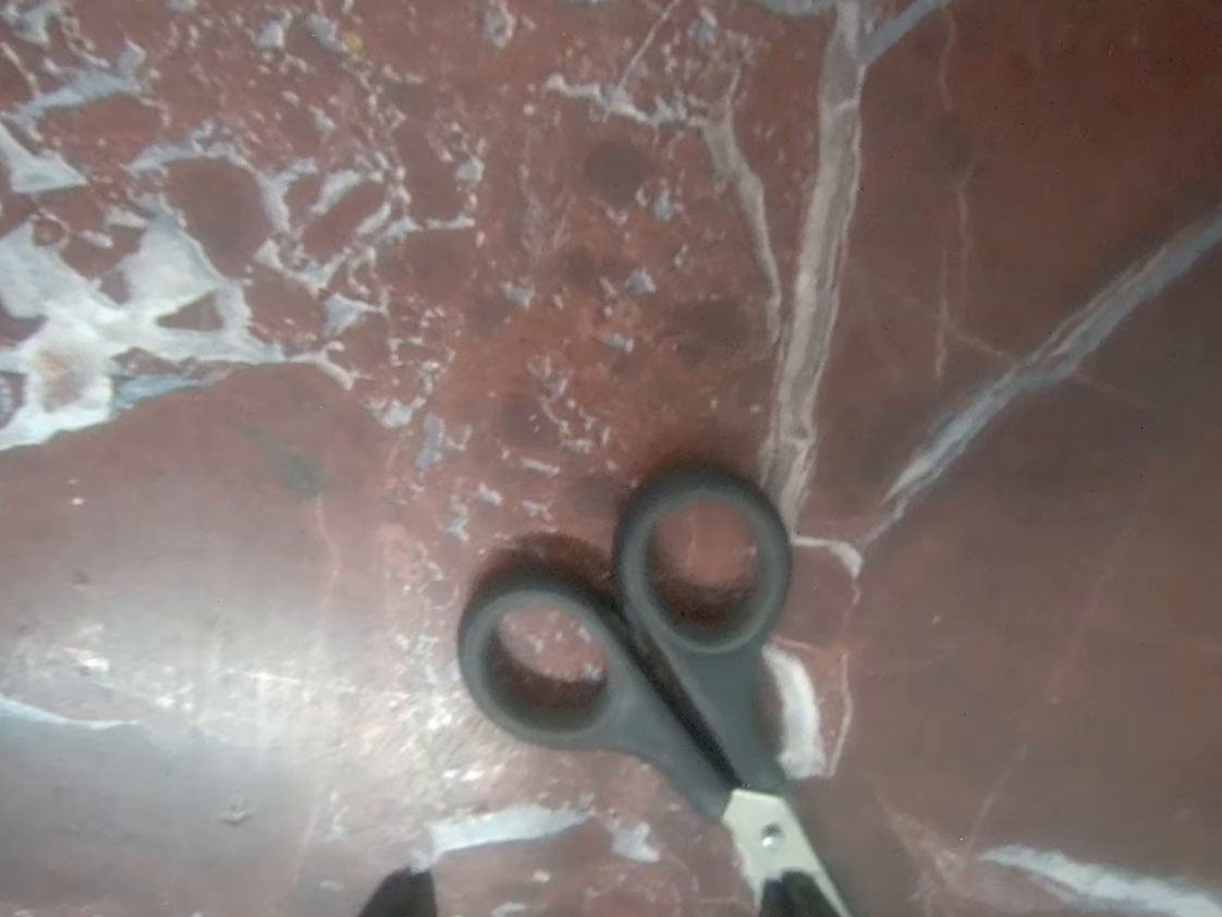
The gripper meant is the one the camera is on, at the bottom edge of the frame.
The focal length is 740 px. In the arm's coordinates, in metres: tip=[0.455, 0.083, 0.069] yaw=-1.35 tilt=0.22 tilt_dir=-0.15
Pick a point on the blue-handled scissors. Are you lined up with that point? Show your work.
Blue-handled scissors: pixel (671, 707)
Where the gripper would land: (575, 690)
Offset right in the picture ≈ 0.018 m
Offset up in the picture ≈ 0.000 m
Picture right, in the arm's axes = (cos(yaw), sin(yaw)) = (cos(-1.35), sin(-1.35)) = (0.219, -0.976)
Picture up, in the arm's axes = (-sin(yaw), cos(yaw)) = (0.976, 0.219)
Move = offset right × picture right + offset up × picture up = 0.018 × (0.219, -0.976) + 0.000 × (0.976, 0.219) = (0.004, -0.018) m
New position = tip + move = (0.455, 0.083) + (0.004, -0.018) = (0.459, 0.065) m
Length of the move = √(0.004² + (-0.018)²) = 0.018 m
Lined up (within 0.02 m)? 0.018 < 0.02, so yes
